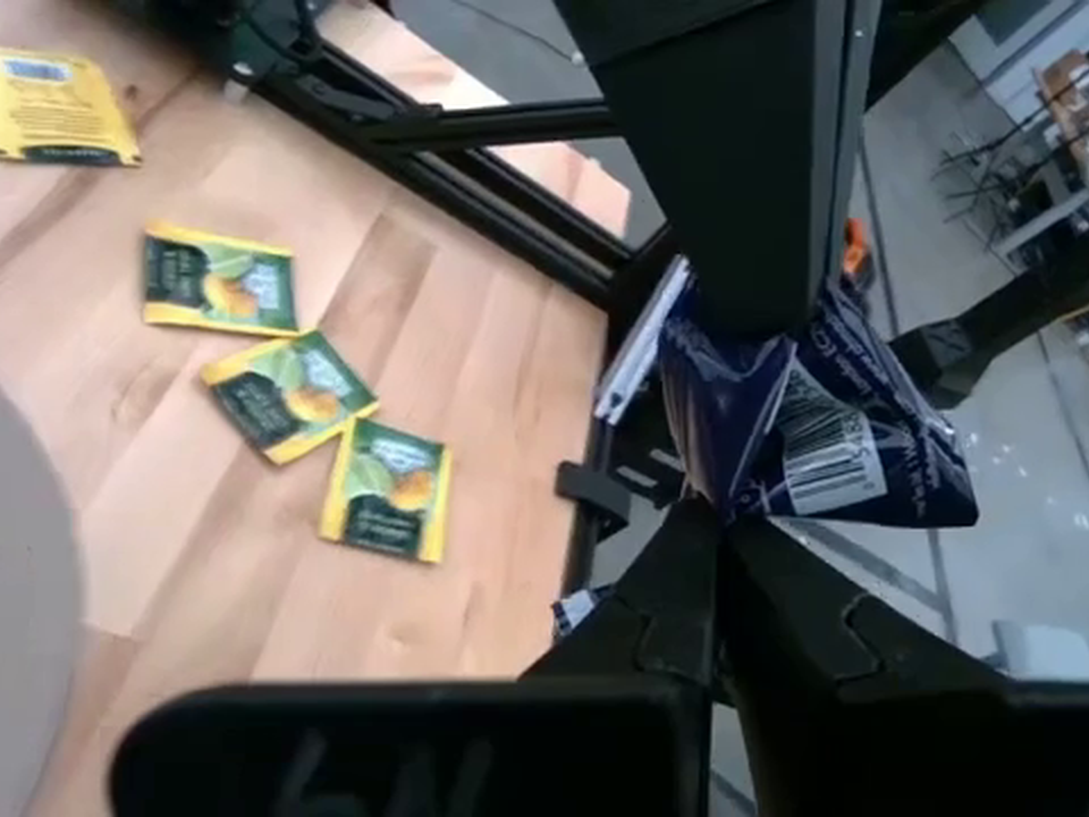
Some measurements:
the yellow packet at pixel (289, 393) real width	7 cm.
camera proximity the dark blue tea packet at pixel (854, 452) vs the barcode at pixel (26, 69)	The dark blue tea packet.
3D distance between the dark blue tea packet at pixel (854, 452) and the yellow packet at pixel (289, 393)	38 cm.
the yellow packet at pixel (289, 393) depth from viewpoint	40 cm.
